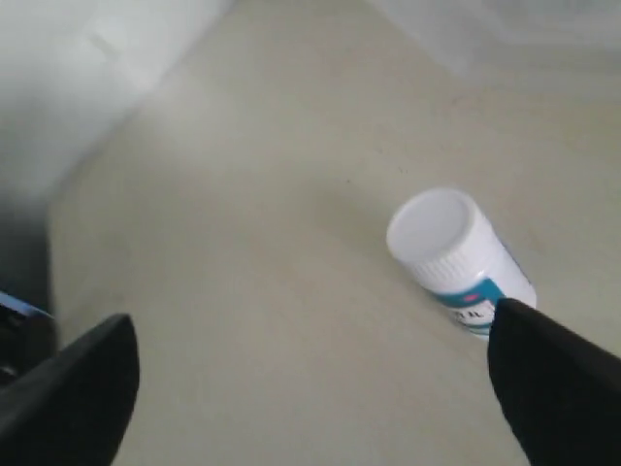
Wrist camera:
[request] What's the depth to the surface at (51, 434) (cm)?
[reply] 7.1 cm from the camera.
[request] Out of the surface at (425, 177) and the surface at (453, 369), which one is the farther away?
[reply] The surface at (425, 177) is the farther one.
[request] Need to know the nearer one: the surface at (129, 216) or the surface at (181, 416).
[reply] The surface at (181, 416) is the nearer one.
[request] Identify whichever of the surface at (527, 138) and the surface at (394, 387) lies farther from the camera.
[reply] Farther: the surface at (527, 138)
